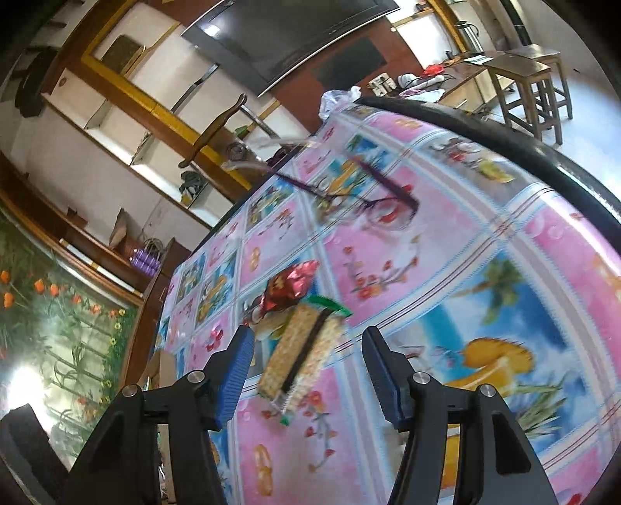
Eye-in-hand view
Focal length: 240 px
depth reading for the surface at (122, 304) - 1180 mm
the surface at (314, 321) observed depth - 189 mm
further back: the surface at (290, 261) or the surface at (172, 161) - the surface at (172, 161)
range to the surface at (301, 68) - 1084 mm
